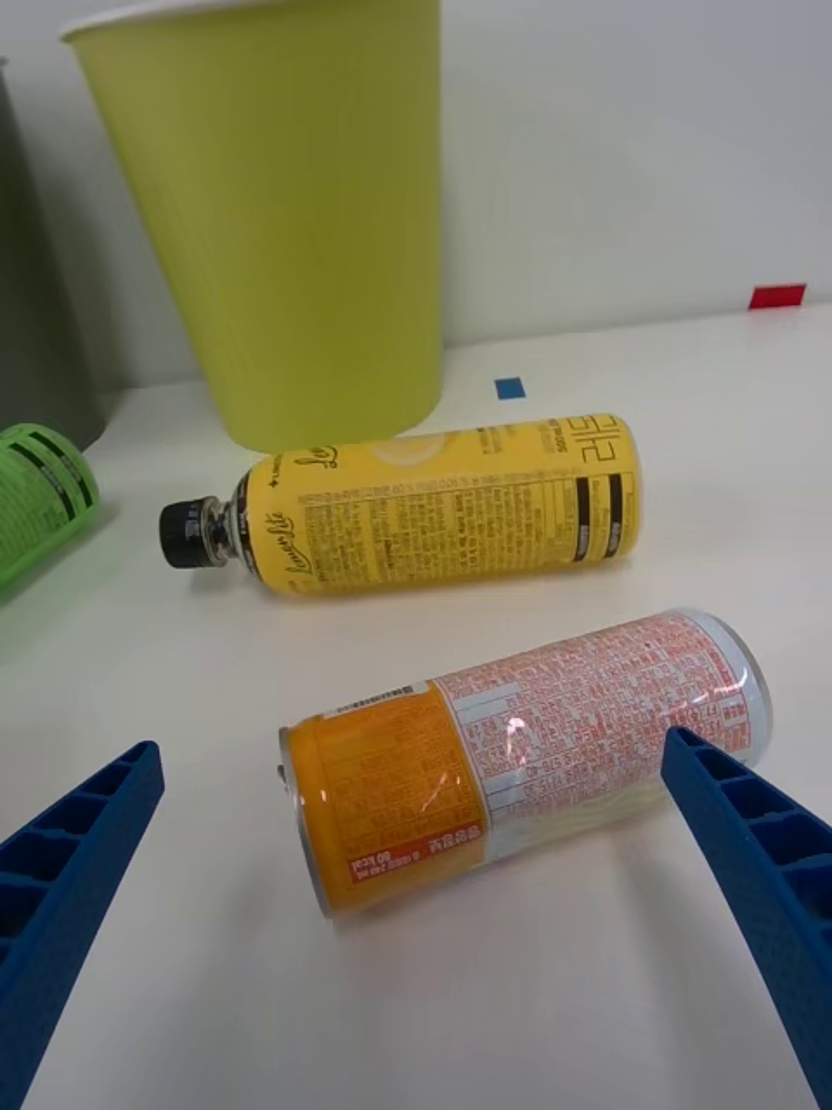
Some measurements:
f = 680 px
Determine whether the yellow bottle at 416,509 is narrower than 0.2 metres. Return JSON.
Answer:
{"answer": true}
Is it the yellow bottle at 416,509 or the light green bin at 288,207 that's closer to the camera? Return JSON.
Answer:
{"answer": "yellow bottle"}
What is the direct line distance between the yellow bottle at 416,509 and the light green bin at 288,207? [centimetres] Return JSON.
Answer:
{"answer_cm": 18.5}
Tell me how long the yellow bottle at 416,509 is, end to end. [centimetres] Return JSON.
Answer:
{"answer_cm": 20.5}
